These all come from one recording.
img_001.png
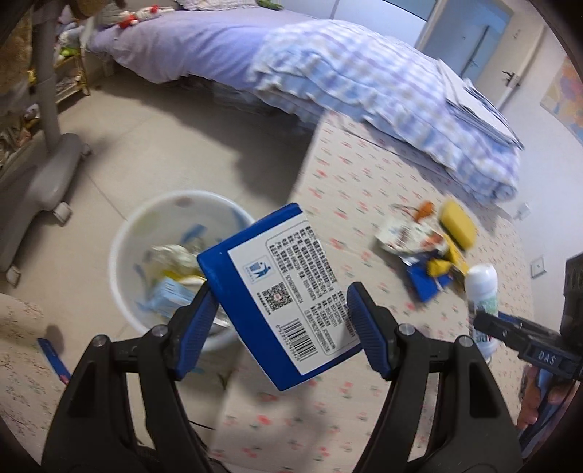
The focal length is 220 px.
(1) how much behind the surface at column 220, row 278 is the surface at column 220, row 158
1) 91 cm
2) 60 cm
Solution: 2
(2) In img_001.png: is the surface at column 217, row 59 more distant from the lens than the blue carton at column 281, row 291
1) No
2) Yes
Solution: 2
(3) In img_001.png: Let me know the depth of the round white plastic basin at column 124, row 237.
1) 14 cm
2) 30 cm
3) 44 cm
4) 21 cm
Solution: 4
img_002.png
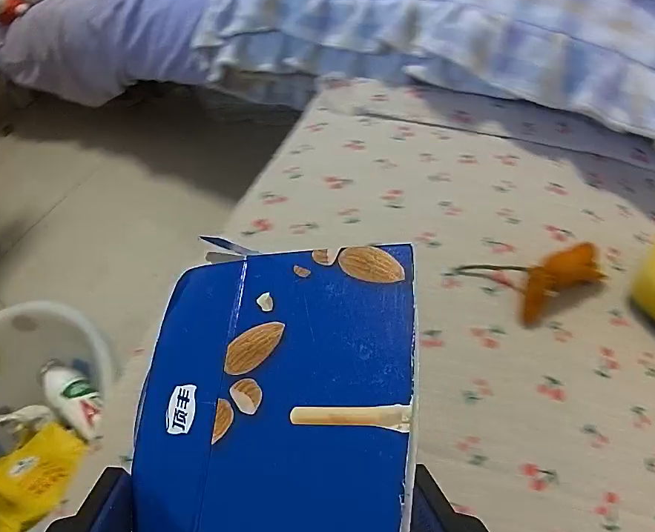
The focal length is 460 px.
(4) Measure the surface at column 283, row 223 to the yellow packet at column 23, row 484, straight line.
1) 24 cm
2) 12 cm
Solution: 1
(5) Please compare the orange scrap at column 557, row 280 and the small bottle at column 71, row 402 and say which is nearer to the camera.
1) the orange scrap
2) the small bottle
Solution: 1
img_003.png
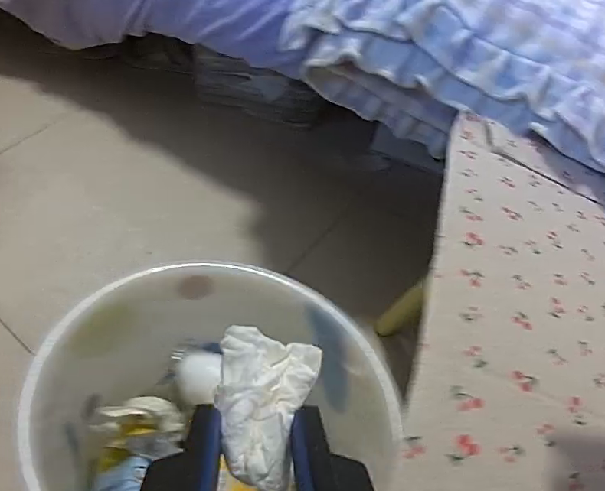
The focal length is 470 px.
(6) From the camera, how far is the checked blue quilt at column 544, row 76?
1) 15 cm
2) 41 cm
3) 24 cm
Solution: 2
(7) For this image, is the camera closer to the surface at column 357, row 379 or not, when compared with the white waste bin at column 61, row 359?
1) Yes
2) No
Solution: 2
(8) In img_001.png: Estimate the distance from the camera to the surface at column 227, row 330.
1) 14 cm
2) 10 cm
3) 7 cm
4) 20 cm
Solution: 4
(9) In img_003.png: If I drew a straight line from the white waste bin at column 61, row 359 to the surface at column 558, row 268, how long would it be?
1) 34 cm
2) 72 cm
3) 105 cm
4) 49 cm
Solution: 1
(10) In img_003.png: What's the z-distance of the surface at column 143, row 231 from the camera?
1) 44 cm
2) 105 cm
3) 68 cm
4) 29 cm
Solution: 3
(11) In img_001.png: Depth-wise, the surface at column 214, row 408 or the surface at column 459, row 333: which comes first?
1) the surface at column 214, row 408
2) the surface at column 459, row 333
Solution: 2
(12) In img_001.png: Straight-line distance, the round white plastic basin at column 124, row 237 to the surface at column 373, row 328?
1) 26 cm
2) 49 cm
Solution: 1
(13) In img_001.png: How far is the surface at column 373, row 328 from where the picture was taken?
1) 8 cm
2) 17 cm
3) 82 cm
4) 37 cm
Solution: 1
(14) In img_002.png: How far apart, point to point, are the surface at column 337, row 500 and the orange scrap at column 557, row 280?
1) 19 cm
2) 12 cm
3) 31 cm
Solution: 1
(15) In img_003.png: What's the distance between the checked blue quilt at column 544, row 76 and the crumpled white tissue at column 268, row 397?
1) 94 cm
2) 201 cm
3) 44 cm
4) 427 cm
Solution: 3
